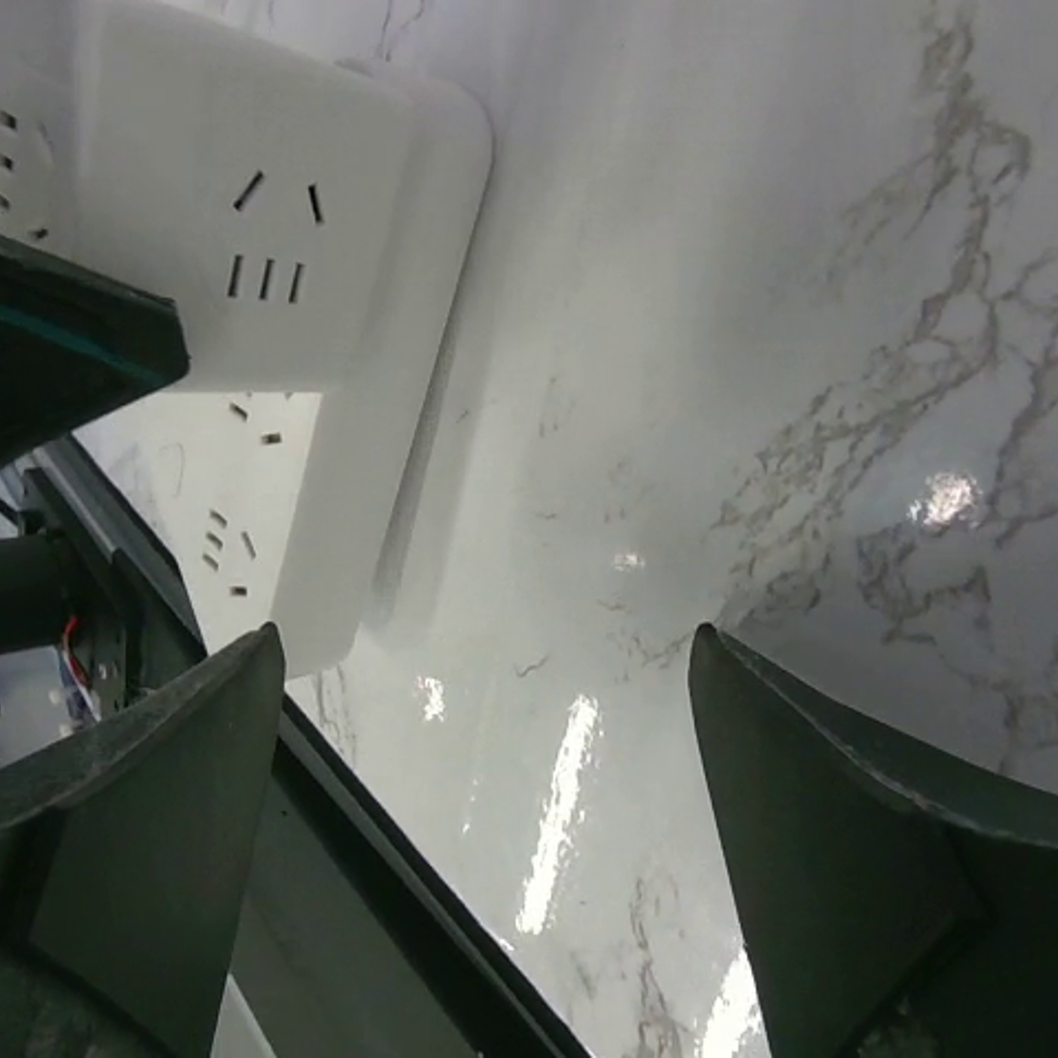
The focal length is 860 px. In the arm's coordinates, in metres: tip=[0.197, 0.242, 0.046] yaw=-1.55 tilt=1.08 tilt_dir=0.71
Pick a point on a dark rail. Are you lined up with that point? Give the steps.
Dark rail: pixel (347, 882)
Where the gripper would land if lowered vertically: (629, 619)
Offset right in the picture: about -0.121 m
Offset up in the picture: about -0.108 m
Picture right, in the arm's axes = (cos(yaw), sin(yaw)) = (cos(-1.55), sin(-1.55)) = (0.021, -1.000)
Picture up, in the arm's axes = (-sin(yaw), cos(yaw)) = (1.000, 0.021)
Move = offset right * picture right + offset up * picture up = -0.121 * (0.021, -1.000) + (-0.108) * (1.000, 0.021) = (-0.111, 0.119) m
Goal = tip + move = (0.197, 0.242) + (-0.111, 0.119) = (0.086, 0.361) m
Distance to move = sqrt((-0.111)^2 + 0.119^2) = 0.163 m
Lined up (within 0.02 m)? 0.163 >= 0.02, so no
